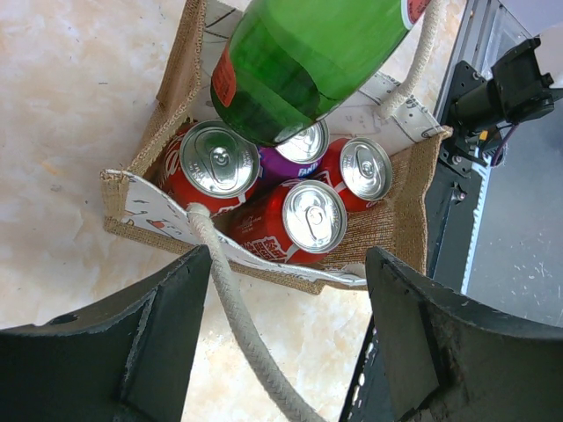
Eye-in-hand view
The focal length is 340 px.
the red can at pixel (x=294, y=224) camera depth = 9 inches
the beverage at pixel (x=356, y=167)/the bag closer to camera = the bag
